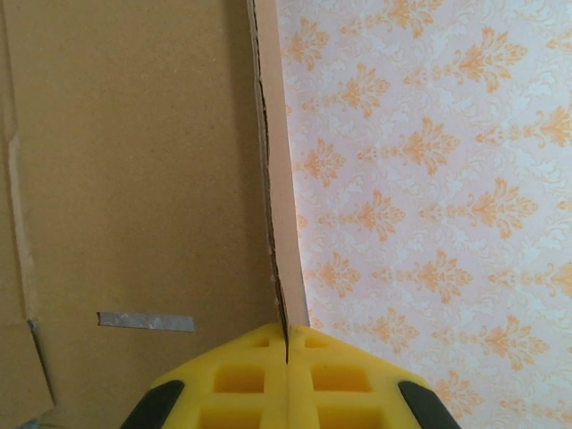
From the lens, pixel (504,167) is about 34 centimetres away.
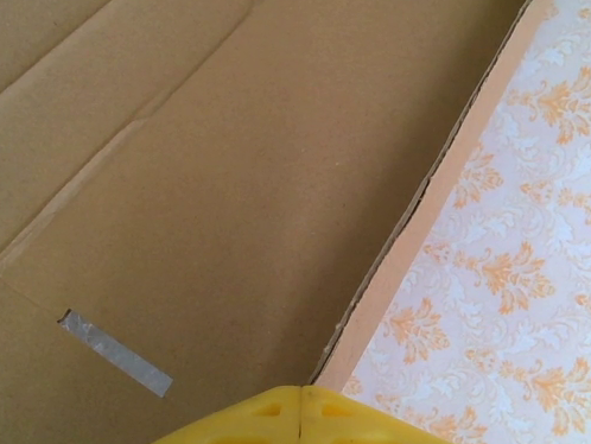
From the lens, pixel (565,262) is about 35 centimetres away.
